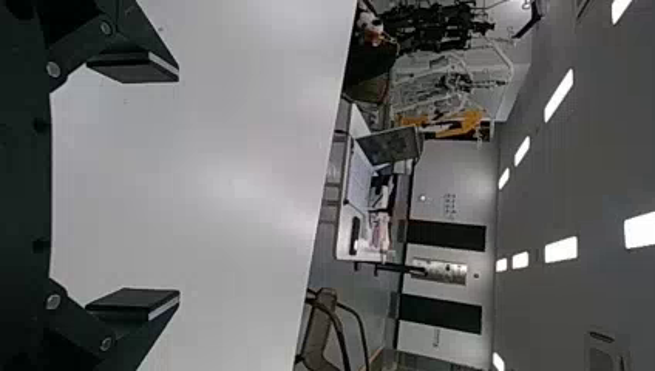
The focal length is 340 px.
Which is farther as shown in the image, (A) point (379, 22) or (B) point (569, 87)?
(B) point (569, 87)

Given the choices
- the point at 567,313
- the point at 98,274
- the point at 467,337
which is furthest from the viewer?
the point at 467,337

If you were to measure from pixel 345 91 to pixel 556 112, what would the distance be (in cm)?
506.9

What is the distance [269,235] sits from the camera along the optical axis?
0.507 m

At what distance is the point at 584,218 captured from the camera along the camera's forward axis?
402.7cm

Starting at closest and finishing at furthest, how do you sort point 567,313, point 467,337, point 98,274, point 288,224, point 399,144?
point 98,274, point 288,224, point 399,144, point 567,313, point 467,337

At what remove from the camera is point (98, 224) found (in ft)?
0.835

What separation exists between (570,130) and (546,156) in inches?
38.50

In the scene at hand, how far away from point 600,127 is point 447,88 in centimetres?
177.4

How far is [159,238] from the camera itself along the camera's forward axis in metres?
0.312

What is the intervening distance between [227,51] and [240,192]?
16.9cm

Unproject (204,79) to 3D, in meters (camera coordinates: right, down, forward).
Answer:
(-0.136, -0.111, 0.354)

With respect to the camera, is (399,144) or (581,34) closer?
(399,144)

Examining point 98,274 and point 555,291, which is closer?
point 98,274

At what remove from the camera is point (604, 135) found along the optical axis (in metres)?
3.706

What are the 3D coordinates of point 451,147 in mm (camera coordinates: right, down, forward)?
(2871, -878, 8082)

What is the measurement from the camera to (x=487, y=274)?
7.743m

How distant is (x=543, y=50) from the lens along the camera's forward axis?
6079 mm

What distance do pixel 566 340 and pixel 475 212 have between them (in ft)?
12.558

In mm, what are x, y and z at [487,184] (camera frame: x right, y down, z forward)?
(3603, 17, 7796)

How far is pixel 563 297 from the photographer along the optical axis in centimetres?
447.8

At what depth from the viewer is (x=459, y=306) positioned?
7.934 metres

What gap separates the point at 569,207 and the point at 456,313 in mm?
4418
